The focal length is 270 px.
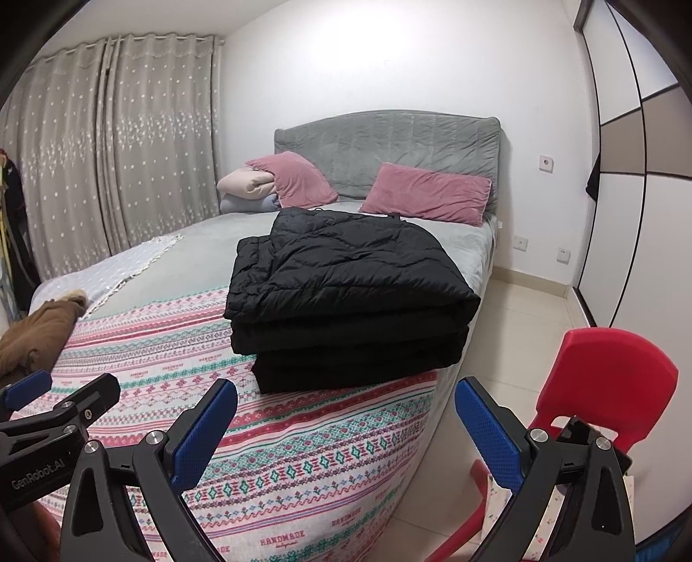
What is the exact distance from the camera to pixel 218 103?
206.4 centimetres

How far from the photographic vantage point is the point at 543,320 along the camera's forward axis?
1.215 metres

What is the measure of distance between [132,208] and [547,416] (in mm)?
2928

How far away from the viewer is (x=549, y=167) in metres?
1.168

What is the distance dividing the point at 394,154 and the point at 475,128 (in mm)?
576

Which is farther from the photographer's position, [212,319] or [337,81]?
[337,81]

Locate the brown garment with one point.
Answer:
(36,341)

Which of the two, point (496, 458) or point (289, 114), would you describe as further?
point (289, 114)

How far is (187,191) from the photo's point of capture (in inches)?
85.87

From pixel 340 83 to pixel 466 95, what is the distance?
3.257 ft

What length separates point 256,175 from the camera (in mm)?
1522

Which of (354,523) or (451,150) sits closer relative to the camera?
(354,523)

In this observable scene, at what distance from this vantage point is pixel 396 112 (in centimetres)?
141.0

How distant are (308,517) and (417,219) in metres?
1.314

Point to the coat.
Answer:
[346,294]

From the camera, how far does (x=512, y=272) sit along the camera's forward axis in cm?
159.7

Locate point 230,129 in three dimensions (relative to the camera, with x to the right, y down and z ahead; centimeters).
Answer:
(-130.0, -194.0, 223.4)

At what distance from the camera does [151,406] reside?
0.896 ft

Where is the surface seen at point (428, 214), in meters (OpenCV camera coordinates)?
(0.419, -0.468, 1.268)
